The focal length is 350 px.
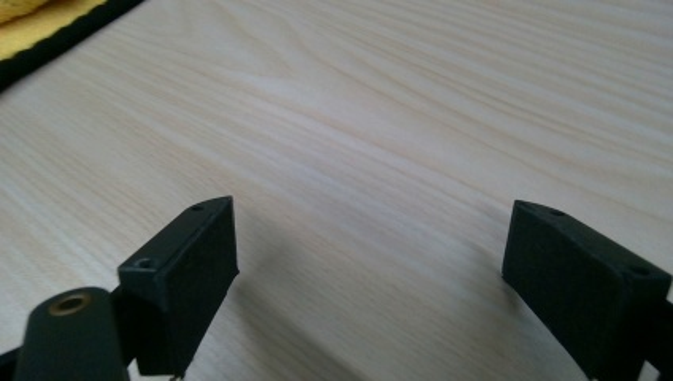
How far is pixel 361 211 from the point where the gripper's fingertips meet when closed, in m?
0.003

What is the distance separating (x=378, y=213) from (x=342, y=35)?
0.292 feet

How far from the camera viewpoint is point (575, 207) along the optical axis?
4.45 inches

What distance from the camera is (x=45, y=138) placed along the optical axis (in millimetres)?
135

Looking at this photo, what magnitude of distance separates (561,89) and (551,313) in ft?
0.335

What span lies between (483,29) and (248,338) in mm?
158

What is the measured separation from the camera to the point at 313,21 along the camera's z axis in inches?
6.36

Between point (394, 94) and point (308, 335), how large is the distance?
9.5 centimetres

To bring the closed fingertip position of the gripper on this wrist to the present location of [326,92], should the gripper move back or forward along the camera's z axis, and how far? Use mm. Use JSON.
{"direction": "forward", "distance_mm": 29}

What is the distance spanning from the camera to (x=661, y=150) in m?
0.122

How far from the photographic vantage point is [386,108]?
0.446 ft

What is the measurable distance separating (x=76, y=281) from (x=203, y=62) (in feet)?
0.325

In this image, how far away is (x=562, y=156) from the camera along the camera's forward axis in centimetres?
12.2

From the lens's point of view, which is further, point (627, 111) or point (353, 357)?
point (627, 111)

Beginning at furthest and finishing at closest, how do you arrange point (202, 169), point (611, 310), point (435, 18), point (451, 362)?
point (435, 18) → point (202, 169) → point (451, 362) → point (611, 310)

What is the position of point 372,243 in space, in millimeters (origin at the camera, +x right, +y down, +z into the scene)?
(12, 17, 110)

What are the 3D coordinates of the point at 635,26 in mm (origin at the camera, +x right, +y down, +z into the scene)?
(132, -72, 152)

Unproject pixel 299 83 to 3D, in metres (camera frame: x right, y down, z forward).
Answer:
(-0.015, -0.045, 0.144)

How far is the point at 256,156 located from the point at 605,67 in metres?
0.147

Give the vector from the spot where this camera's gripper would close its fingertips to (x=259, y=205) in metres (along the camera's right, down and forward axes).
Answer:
(-0.035, -0.001, 0.006)

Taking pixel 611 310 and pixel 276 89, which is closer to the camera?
pixel 611 310

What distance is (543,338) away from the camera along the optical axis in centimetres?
9.5

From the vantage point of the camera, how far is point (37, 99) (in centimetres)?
14.6

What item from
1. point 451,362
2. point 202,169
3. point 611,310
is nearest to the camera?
point 611,310

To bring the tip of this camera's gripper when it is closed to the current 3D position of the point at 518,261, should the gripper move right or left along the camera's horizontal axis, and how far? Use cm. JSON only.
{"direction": "right", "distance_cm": 3.5}

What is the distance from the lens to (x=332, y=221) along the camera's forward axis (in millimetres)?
115

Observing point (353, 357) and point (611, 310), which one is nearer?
point (611, 310)
